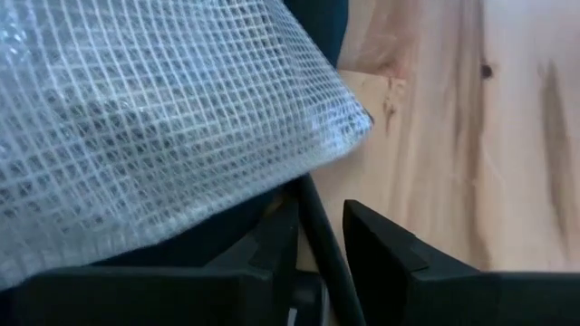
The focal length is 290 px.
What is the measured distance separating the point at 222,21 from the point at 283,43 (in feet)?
0.068

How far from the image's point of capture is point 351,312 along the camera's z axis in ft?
0.331

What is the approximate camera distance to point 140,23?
7.4 centimetres

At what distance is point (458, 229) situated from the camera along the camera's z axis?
0.391ft

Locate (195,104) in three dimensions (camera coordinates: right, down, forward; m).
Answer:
(-0.027, -0.017, 0.080)

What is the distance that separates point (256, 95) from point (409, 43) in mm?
112

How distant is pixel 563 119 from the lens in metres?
0.135

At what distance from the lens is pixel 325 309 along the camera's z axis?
0.101 metres

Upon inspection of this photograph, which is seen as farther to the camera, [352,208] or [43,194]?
[352,208]

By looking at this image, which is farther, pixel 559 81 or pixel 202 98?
pixel 559 81

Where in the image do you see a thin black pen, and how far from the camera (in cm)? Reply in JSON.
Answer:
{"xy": [317, 227], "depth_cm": 11.3}

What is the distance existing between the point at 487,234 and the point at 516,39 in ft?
0.367

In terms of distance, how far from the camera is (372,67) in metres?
0.155

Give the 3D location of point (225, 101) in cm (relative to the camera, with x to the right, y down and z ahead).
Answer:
(-2.0, -1.9, 8.5)

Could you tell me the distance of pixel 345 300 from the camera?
0.102m

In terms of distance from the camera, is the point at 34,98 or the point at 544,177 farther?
the point at 544,177

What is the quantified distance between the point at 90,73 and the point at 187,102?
22 mm

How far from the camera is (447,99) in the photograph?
0.144 meters
